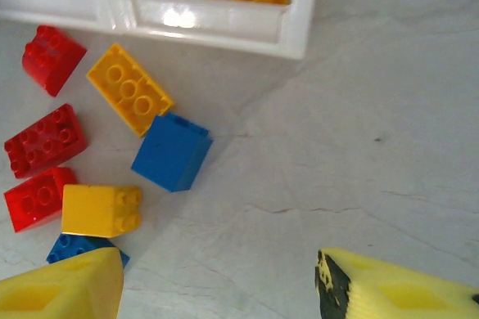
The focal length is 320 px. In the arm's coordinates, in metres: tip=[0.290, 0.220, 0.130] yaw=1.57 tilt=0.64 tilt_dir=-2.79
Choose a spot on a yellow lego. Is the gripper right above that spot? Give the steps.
Yellow lego: pixel (127, 87)
Going straight down, the gripper lands at: (264, 222)
Error right in the picture ≈ -0.088 m
Error up in the picture ≈ 0.091 m
Picture right, in the arm's axes = (cos(yaw), sin(yaw)) = (cos(1.57), sin(1.57)) = (0.001, 1.000)
Picture up, in the arm's axes = (-sin(yaw), cos(yaw)) = (-1.000, 0.001)
Move = error right × picture right + error up × picture up = -0.088 × (0.001, 1.000) + 0.091 × (-1.000, 0.001) = (-0.091, -0.088) m
Target = tip + move = (0.290, 0.220) + (-0.091, -0.088) = (0.199, 0.132) m
Distance to move = √((-0.091)² + (-0.088)²) = 0.127 m
Lined up (within 0.02 m)? 0.127 ≥ 0.02, so no
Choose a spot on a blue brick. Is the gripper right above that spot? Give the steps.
Blue brick: pixel (176, 144)
Going straight down, the gripper lands at: (264, 222)
Error right in the picture ≈ -0.047 m
Error up in the picture ≈ 0.048 m
Picture right, in the arm's axes = (cos(yaw), sin(yaw)) = (cos(1.57), sin(1.57)) = (0.001, 1.000)
Picture up, in the arm's axes = (-sin(yaw), cos(yaw)) = (-1.000, 0.001)
Move = error right × picture right + error up × picture up = -0.047 × (0.001, 1.000) + 0.048 × (-1.000, 0.001) = (-0.048, -0.047) m
Target = tip + move = (0.290, 0.220) + (-0.048, -0.047) = (0.242, 0.173) m
Distance to move = √((-0.048)² + (-0.047)²) = 0.067 m
Lined up (within 0.02 m)? 0.067 ≥ 0.02, so no
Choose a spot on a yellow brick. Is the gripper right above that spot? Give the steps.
Yellow brick: pixel (96, 211)
Going straight down, the gripper lands at: (264, 222)
Error right in the picture ≈ -0.103 m
Error up in the picture ≈ 0.008 m
Picture right, in the arm's axes = (cos(yaw), sin(yaw)) = (cos(1.57), sin(1.57)) = (0.001, 1.000)
Picture up, in the arm's axes = (-sin(yaw), cos(yaw)) = (-1.000, 0.001)
Move = error right × picture right + error up × picture up = -0.103 × (0.001, 1.000) + 0.008 × (-1.000, 0.001) = (-0.008, -0.103) m
Target = tip + move = (0.290, 0.220) + (-0.008, -0.103) = (0.282, 0.117) m
Distance to move = √((-0.008)² + (-0.103)²) = 0.103 m
Lined up (within 0.02 m)? 0.103 ≥ 0.02, so no
